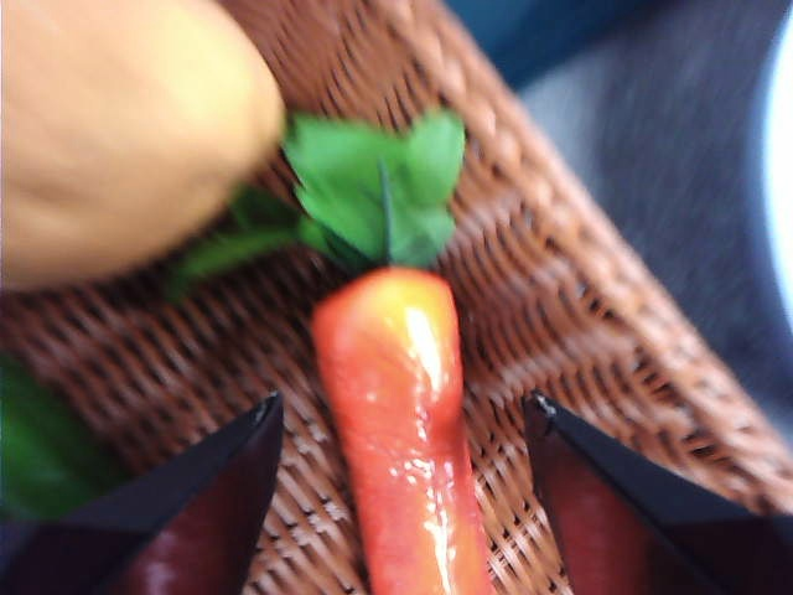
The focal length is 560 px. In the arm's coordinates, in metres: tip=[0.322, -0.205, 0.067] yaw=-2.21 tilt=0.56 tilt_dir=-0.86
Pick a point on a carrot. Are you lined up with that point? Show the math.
Carrot: pixel (397, 423)
Where the gripper would land: (386, 425)
Gap right in the image ≈ -0.005 m
Gap up in the image ≈ 0.003 m
Image right, in the arm's axes = (cos(yaw), sin(yaw)) = (cos(-2.21), sin(-2.21)) = (-0.597, -0.803)
Image up, in the arm's axes = (-sin(yaw), cos(yaw)) = (0.803, -0.597)
Move = gap right · image right + gap up · image up = -0.005 · (-0.597, -0.803) + 0.003 · (0.803, -0.597) = (0.005, 0.002) m
New position = tip + move = (0.322, -0.205) + (0.005, 0.002) = (0.327, -0.203) m
Length of the move = √(0.005² + 0.002²) = 0.005 m
Lined up (within 0.02 m)? 0.005 < 0.02, so yes
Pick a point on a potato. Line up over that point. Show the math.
Potato: pixel (125, 125)
Where the gripper would land: (386, 425)
Gap right in the image ≈ -0.061 m
Gap up in the image ≈ 0.063 m
Image right, in the arm's axes = (cos(yaw), sin(yaw)) = (cos(-2.21), sin(-2.21)) = (-0.597, -0.803)
Image up, in the arm's axes = (-sin(yaw), cos(yaw)) = (0.803, -0.597)
Move = gap right · image right + gap up · image up = -0.061 · (-0.597, -0.803) + 0.063 · (0.803, -0.597) = (0.087, 0.011) m
New position = tip + move = (0.322, -0.205) + (0.087, 0.011) = (0.409, -0.194) m
Length of the move = √(0.087² + 0.011²) = 0.088 m
Lined up to begin with (within 0.02 m)? 0.088 ≥ 0.02, so no
